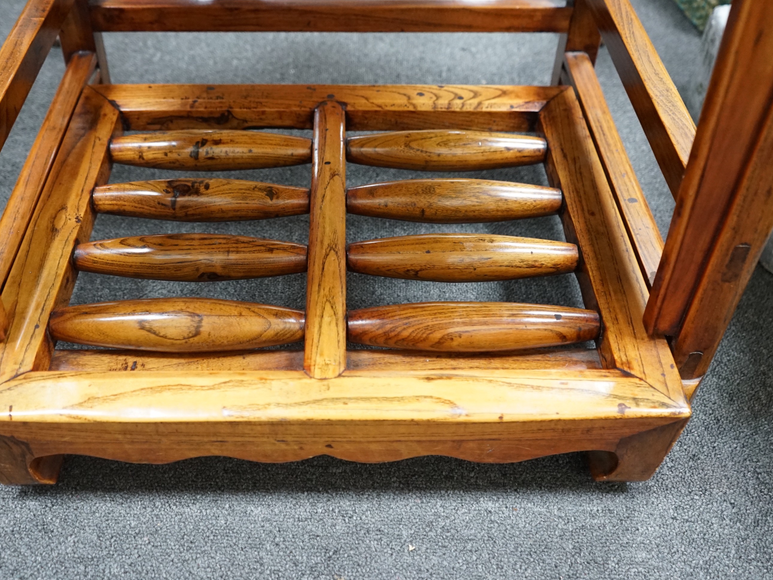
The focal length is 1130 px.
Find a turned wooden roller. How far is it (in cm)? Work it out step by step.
Position in the image: (177, 324)
Endpoints: (51, 324), (303, 326)
Apparent size = sqrt((303 - 51)^2 + (326 - 324)^2) = 252 px
Physical size: about 20.0 cm
Distance from the camera = focal length * physical size / apparent size = 1130 * 20.0 / 252 = 89.7 cm
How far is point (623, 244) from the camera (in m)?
0.966
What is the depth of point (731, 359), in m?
1.040
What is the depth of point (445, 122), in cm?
114.1
